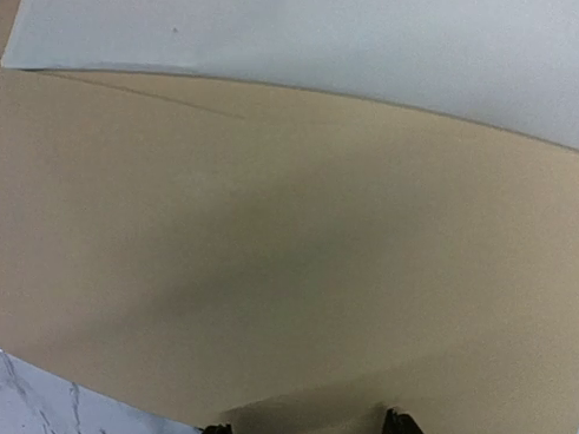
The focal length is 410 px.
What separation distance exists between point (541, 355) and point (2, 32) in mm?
200

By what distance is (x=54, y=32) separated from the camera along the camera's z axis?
10.8 centimetres

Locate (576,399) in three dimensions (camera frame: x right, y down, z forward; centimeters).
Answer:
(8.0, 5.0, 8.6)

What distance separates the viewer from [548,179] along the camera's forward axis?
0.090 m

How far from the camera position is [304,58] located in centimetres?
9.8

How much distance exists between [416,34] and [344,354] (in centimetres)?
8.3

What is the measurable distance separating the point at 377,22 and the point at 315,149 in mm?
38

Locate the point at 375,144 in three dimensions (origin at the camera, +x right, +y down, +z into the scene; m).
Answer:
(0.021, -0.018, 0.096)

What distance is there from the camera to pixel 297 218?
3.83 inches

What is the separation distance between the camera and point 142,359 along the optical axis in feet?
0.332

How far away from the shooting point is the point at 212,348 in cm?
9.9

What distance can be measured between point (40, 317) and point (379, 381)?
0.100m

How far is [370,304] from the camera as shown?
0.310 feet

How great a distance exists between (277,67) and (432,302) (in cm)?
7.0

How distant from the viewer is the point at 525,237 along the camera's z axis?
9.0cm

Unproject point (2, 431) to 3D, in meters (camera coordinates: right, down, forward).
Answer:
(-0.105, 0.076, 0.108)

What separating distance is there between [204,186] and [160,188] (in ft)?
0.040

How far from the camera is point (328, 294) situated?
0.096m
